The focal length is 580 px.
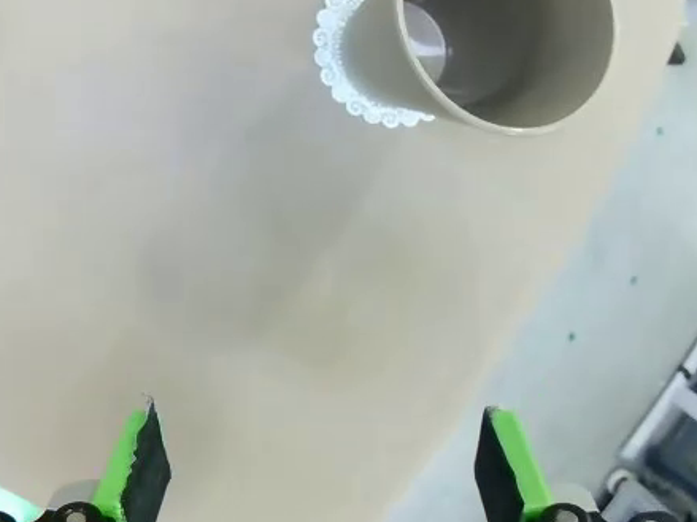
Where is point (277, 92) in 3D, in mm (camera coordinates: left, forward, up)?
(41, 321, 97)

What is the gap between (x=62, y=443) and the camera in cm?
34.9

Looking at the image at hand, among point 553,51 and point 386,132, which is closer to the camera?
point 553,51

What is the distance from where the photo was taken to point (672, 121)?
131.3 centimetres

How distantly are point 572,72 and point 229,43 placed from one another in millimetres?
192

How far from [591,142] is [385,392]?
22.3 centimetres

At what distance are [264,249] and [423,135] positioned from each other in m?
0.12

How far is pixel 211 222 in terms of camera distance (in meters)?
0.33

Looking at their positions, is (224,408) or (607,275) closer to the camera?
(224,408)

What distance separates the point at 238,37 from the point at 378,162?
0.11m

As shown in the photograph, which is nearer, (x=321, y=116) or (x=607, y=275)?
(x=321, y=116)

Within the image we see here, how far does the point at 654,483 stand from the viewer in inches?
61.55

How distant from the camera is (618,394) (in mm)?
1483

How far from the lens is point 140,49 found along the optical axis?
0.980 ft

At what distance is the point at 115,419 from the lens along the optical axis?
1.154 feet

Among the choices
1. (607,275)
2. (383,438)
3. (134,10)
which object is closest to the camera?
(134,10)

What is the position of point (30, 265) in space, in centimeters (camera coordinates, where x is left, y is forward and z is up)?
(19.5, 31.6, -0.3)

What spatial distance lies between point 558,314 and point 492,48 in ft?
3.95

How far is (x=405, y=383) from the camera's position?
38.5cm

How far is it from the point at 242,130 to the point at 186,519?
10.97 inches

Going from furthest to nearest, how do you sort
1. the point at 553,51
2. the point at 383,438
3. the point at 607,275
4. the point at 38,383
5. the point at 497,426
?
the point at 607,275 → the point at 383,438 → the point at 38,383 → the point at 553,51 → the point at 497,426

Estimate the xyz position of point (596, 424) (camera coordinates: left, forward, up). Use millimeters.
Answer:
(-711, 1495, -461)

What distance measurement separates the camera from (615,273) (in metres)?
1.38
